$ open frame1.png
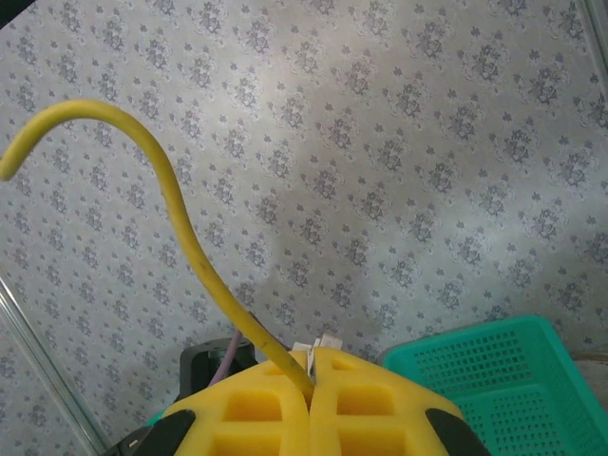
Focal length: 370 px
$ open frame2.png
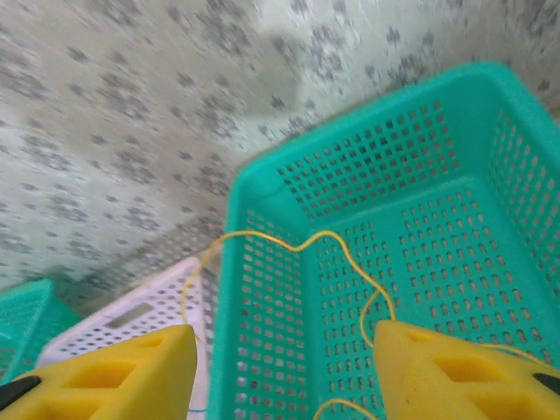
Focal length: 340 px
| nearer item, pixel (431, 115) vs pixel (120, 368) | Pixel (120, 368). |
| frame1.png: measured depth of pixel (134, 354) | 82 cm. |
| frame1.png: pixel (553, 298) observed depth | 59 cm. |
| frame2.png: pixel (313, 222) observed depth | 39 cm. |
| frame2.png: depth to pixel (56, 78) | 29 cm. |
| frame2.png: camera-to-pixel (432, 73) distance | 32 cm. |
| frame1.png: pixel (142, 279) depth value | 76 cm. |
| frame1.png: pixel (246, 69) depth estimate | 61 cm. |
